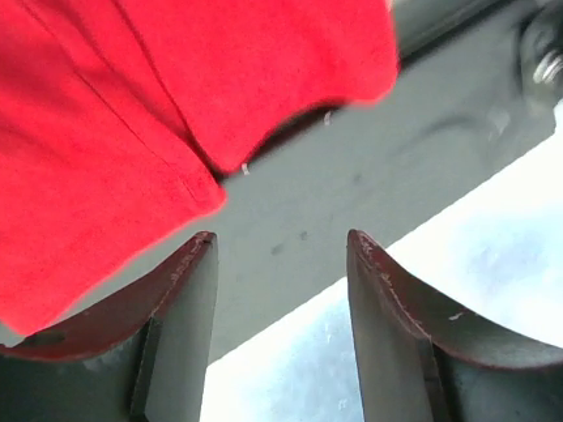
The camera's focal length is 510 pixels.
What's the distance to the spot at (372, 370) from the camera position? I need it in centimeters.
11.0 cm
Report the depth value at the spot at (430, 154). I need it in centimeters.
32.1 cm
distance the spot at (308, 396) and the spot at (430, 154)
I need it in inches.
8.1 in
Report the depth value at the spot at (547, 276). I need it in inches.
17.9 in
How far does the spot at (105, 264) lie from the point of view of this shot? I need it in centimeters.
26.3 cm
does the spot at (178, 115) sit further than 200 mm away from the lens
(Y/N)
Y
